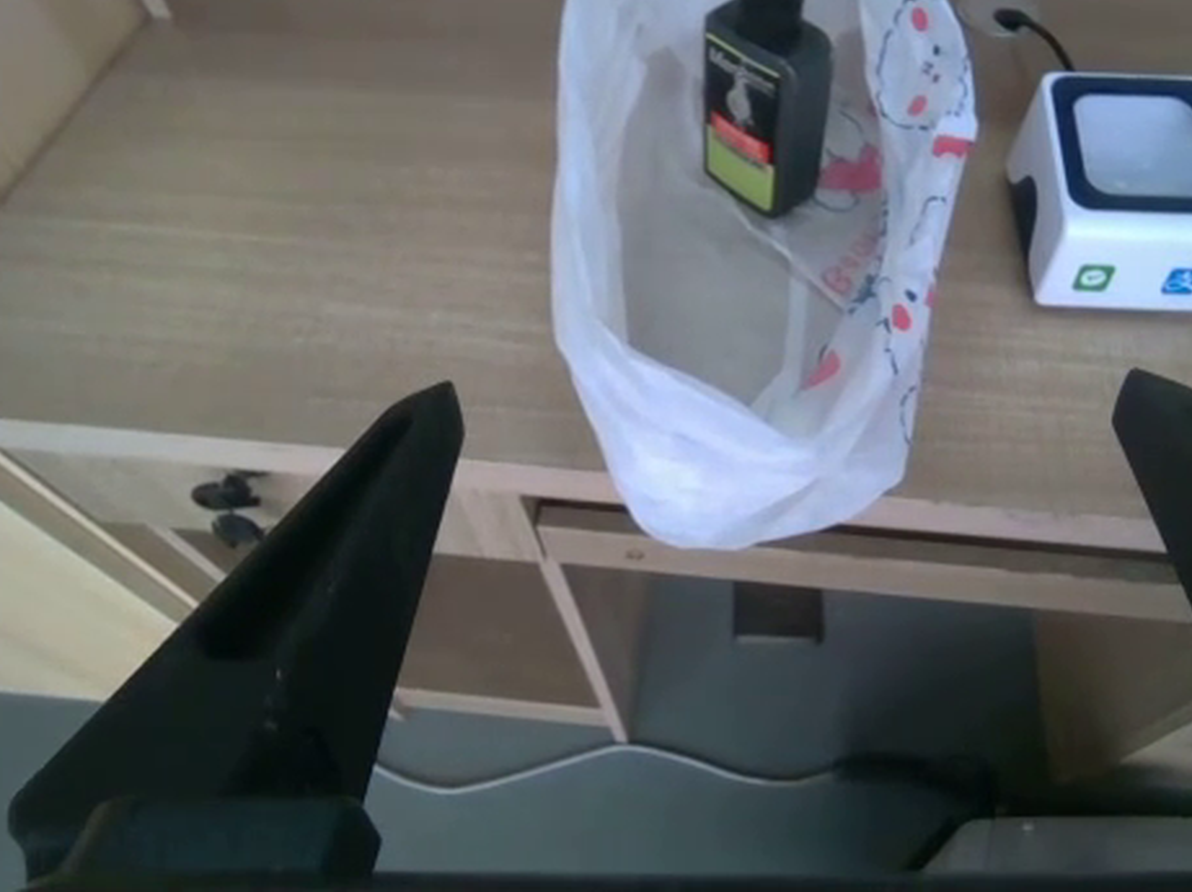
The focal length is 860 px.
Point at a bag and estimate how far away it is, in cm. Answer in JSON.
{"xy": [743, 321], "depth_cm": 43.7}
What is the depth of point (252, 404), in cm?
41.1
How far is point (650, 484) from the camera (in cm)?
33.8
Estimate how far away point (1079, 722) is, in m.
0.915
